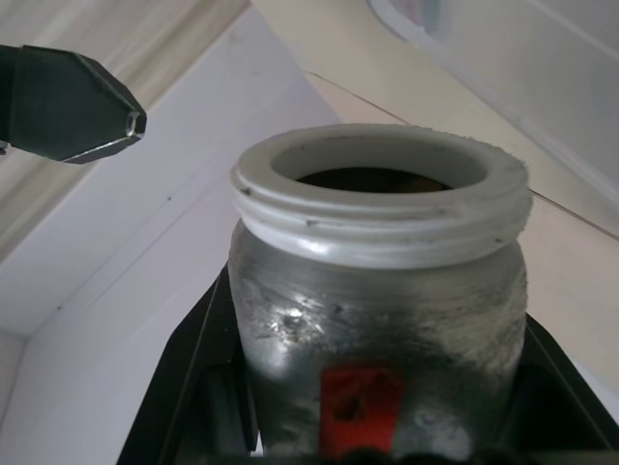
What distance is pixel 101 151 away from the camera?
12.1cm

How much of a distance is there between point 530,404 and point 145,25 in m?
1.017

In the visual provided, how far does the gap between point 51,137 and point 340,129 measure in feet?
0.356

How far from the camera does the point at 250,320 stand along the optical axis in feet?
0.190

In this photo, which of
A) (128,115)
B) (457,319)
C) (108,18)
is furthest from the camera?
(108,18)

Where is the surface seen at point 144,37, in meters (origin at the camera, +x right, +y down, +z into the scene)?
(-0.376, -0.449, 0.861)

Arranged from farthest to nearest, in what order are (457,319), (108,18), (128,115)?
(108,18)
(128,115)
(457,319)

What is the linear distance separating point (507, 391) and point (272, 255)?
0.044 m

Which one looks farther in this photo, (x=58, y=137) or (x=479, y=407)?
(x=58, y=137)

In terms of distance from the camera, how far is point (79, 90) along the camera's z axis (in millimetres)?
115

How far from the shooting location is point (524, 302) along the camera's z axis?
0.200ft

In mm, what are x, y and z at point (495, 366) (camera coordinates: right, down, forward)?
(28, 20, 58)

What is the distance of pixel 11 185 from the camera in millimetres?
902

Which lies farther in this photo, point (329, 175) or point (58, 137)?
point (58, 137)

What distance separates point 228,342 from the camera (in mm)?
61

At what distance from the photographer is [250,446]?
0.067 meters

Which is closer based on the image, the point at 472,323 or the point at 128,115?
the point at 472,323

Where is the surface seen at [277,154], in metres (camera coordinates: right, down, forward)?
(-0.005, -0.013, 0.062)

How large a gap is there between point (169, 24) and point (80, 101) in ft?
2.943

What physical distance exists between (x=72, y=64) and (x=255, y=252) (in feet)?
0.342

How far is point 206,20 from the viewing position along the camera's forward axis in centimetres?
87.0

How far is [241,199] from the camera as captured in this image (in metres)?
0.056
